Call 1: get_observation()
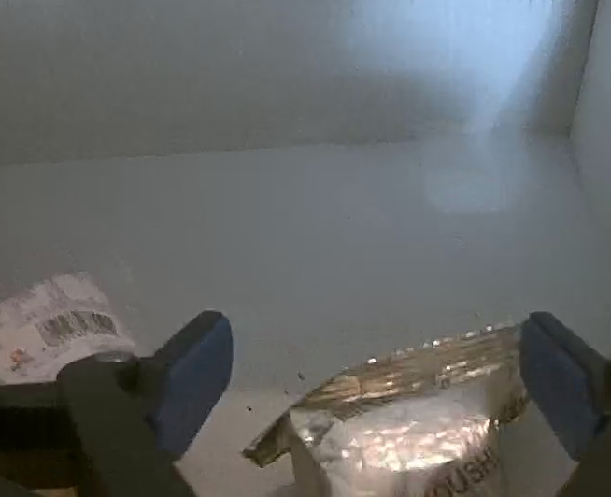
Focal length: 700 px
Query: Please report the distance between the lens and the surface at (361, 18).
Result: 0.236 m
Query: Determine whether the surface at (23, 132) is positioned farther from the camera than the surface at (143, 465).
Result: Yes
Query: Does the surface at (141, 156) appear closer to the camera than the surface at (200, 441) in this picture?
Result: No
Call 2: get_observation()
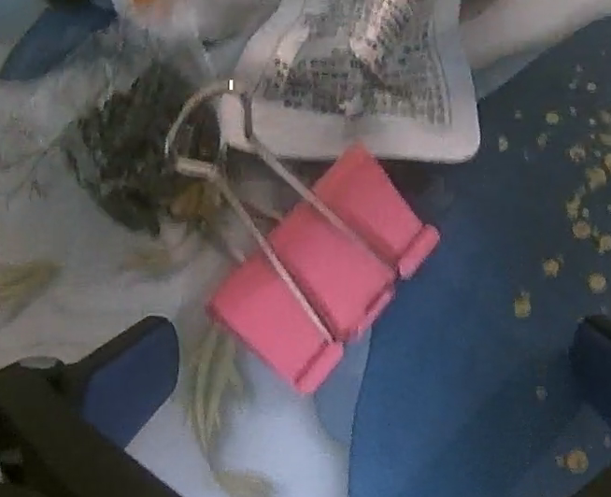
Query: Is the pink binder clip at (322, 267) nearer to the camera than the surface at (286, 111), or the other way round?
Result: The pink binder clip at (322, 267)
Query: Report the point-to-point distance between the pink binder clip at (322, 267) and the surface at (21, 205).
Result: 0.100 m
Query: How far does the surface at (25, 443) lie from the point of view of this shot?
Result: 0.074 m
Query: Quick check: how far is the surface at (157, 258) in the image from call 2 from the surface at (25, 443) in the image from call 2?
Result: 0.113 m
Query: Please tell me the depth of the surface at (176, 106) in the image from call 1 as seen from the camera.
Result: 0.273 m
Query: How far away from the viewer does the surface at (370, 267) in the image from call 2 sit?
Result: 0.164 m
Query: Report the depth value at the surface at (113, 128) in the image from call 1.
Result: 0.283 m
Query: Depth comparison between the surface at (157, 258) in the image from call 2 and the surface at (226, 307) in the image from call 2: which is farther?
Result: The surface at (157, 258) in the image from call 2
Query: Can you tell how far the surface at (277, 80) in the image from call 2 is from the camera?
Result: 0.193 m
